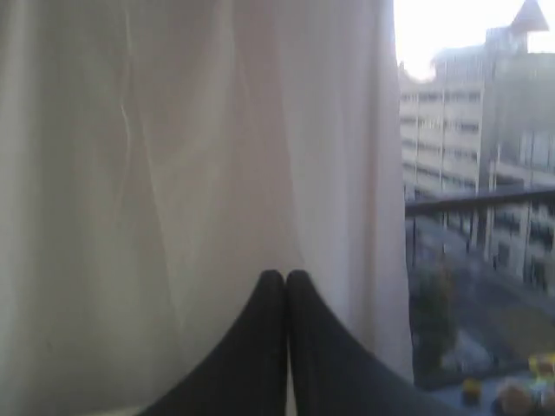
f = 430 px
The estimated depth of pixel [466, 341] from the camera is 2080mm.
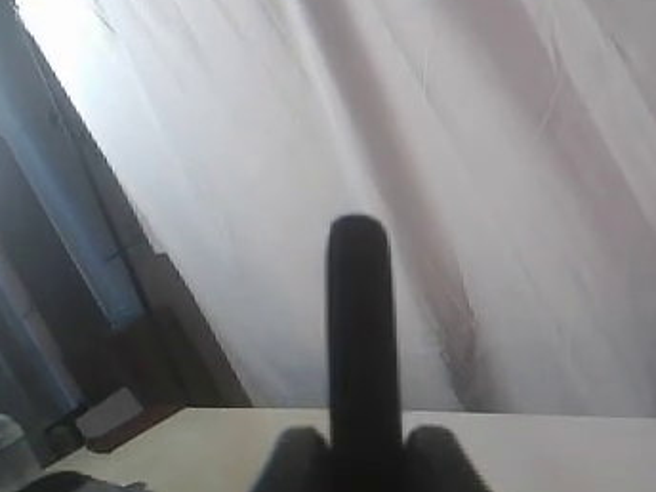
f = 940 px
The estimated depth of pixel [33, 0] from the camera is 2095mm.
